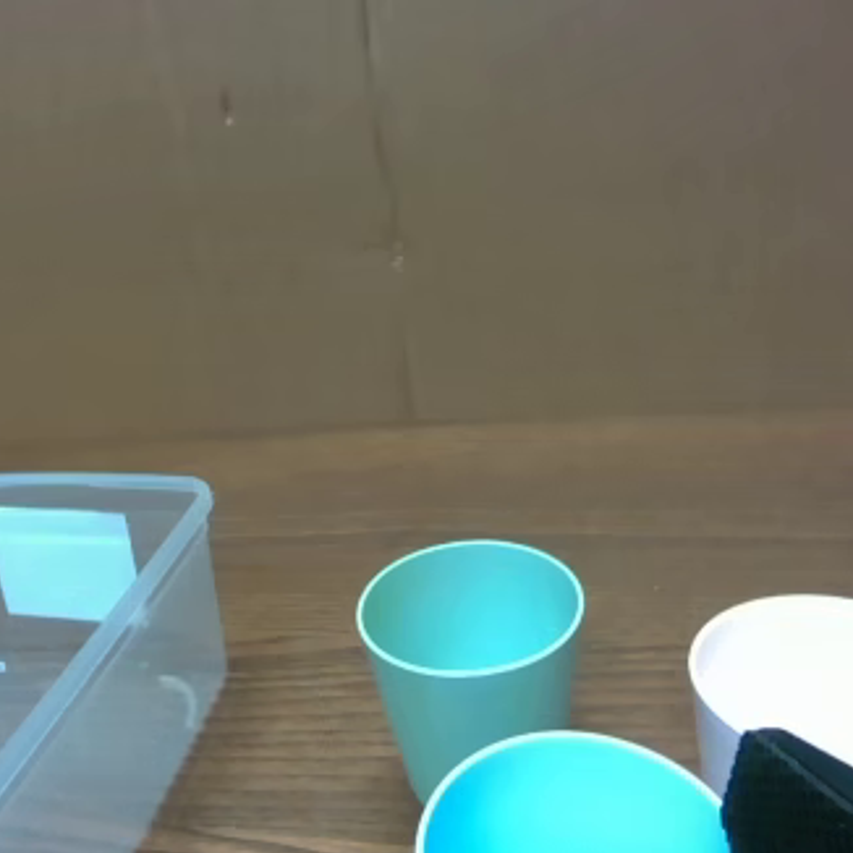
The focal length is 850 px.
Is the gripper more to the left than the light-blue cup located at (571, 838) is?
Yep

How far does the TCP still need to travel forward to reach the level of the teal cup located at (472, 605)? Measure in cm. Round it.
21 cm forward.

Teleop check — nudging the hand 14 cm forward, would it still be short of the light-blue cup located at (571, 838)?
Nope

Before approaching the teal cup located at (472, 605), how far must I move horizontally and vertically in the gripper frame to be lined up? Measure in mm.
Move the gripper 61 mm to the right and 115 mm down.

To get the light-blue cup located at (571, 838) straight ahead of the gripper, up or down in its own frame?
Move down.

